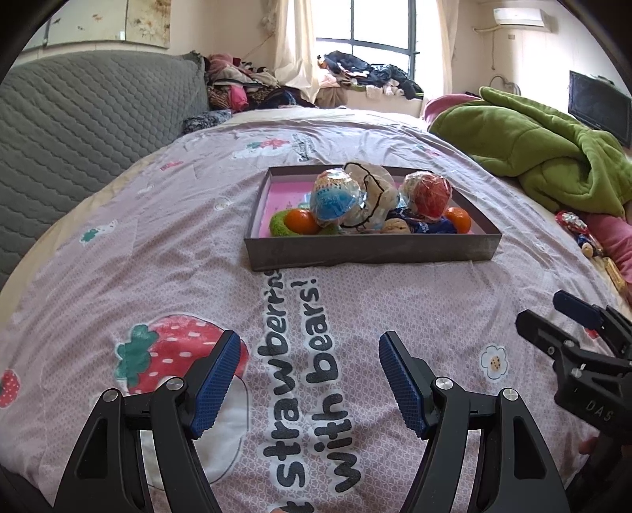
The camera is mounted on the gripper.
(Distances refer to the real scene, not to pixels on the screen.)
distance from the point at (320, 474) to the point at (501, 293): 23.5cm
depth at the point at (309, 99): 192.1cm
the point at (352, 389) distance from lens: 14.5cm
